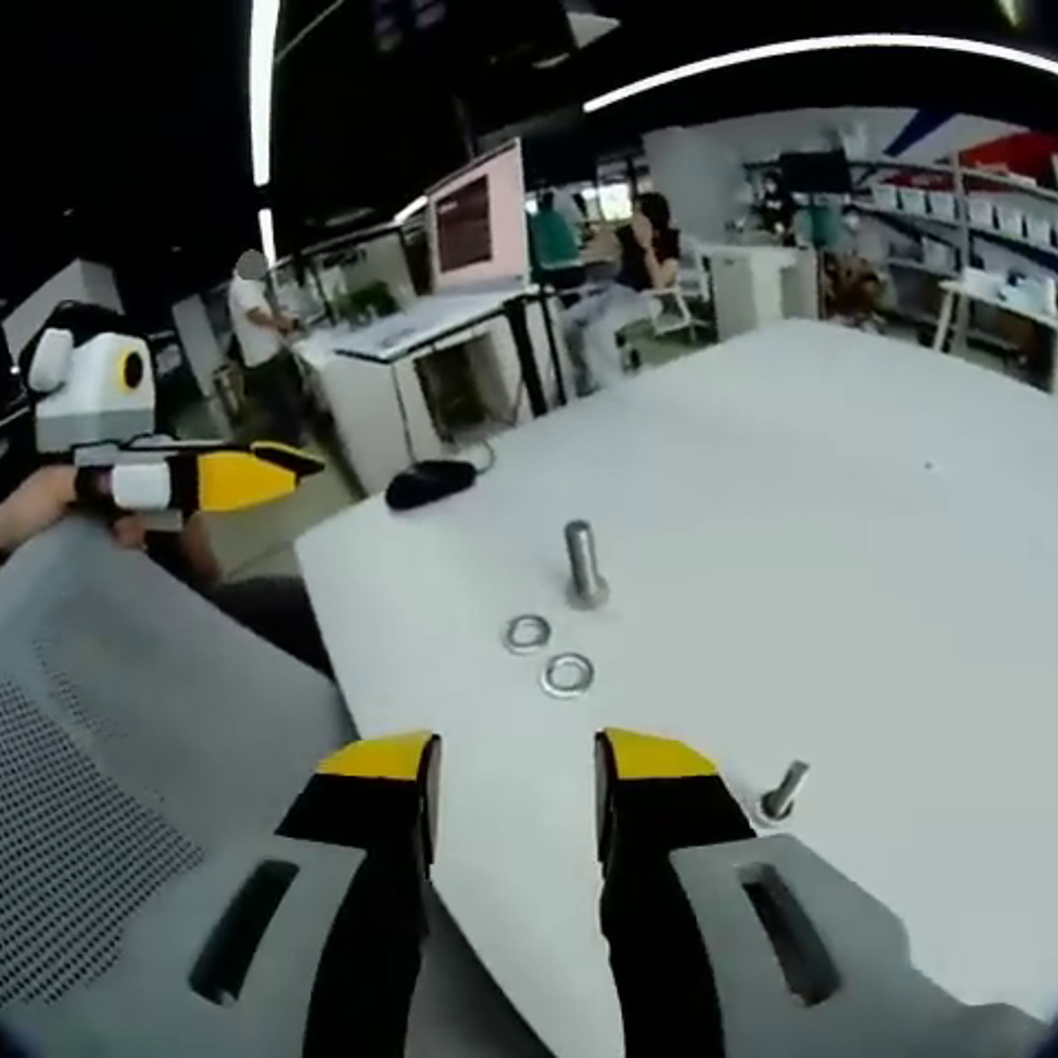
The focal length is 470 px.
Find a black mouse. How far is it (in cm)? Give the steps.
Pixel: (430, 483)
Edges: (386, 495), (474, 466)
Apparent size = √((474 - 386)² + (495 - 466)²) = 93 px
Physical size ≈ 11.1 cm
Depth = focal length · physical size / apparent size = 470 · 11.1 / 93 = 56.1 cm
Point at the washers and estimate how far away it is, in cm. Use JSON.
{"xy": [527, 635], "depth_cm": 33.7}
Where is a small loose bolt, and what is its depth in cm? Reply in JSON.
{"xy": [783, 787], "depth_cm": 15.7}
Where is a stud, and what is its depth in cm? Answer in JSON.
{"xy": [587, 560], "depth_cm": 32.4}
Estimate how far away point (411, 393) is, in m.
2.021
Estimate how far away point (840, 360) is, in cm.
64.4
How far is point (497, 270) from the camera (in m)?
0.669
